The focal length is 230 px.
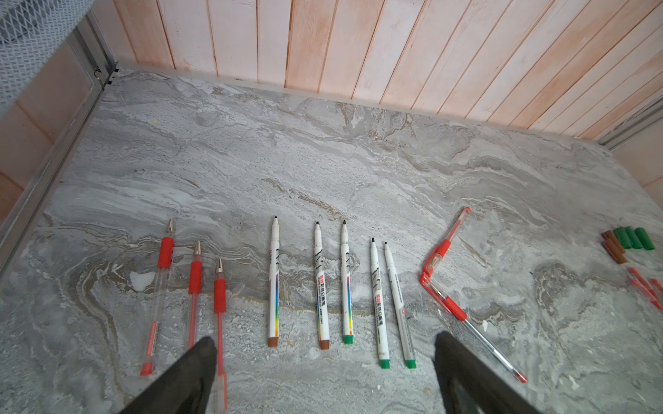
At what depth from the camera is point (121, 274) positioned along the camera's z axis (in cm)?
22.3

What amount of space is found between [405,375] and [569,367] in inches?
8.95

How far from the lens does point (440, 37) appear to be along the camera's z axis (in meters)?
0.412

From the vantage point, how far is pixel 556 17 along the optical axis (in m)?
0.408

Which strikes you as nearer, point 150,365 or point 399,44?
point 150,365

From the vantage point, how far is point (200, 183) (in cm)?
28.8

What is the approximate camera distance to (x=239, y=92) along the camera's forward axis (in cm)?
38.3

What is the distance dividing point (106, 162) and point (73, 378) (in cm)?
20.8

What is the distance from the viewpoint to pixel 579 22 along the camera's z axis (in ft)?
1.375

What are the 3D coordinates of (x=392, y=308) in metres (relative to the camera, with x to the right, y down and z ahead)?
(0.079, 0.103, 0.269)

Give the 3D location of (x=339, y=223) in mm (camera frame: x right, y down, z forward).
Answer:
(20, 12, 308)

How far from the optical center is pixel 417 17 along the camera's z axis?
0.384 metres

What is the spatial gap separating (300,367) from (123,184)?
27.0 cm

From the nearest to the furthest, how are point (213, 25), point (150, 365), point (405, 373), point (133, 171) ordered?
1. point (150, 365)
2. point (405, 373)
3. point (133, 171)
4. point (213, 25)

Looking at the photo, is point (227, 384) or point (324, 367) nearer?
point (227, 384)

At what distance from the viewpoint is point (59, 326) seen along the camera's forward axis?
0.640 ft

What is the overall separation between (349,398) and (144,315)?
0.668ft

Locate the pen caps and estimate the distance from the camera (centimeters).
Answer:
[428, 283], 29.4 centimeters
